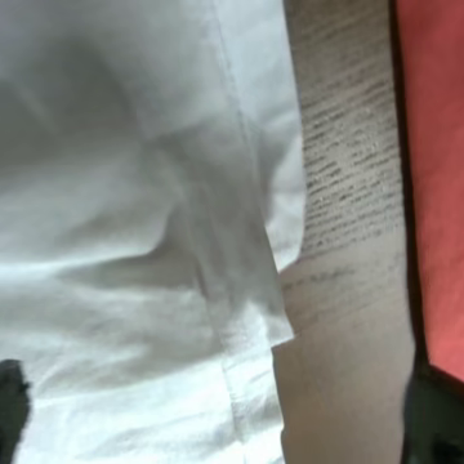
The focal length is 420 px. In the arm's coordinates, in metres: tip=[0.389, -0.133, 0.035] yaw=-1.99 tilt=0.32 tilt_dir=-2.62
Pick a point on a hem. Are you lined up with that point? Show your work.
Hem: pixel (245, 297)
Spot straight below the gripper: (180, 267)
Error right in the image ~ 0.021 m
Error up in the image ~ -0.018 m
Image right, in the arm's axes = (cos(yaw), sin(yaw)) = (cos(-1.99), sin(-1.99)) = (-0.407, -0.913)
Image up, in the arm's axes = (-sin(yaw), cos(yaw)) = (0.913, -0.407)
Move = error right * image right + error up * image up = 0.021 * (-0.407, -0.913) + (-0.018) * (0.913, -0.407) = (-0.025, -0.012) m
Goal = tip + move = (0.389, -0.133) + (-0.025, -0.012) = (0.364, -0.145) m
Length of the move = sqrt((-0.025)**2 + (-0.012)**2) = 0.028 m
Lined up (within 0.02 m)? 0.028 >= 0.02, so no
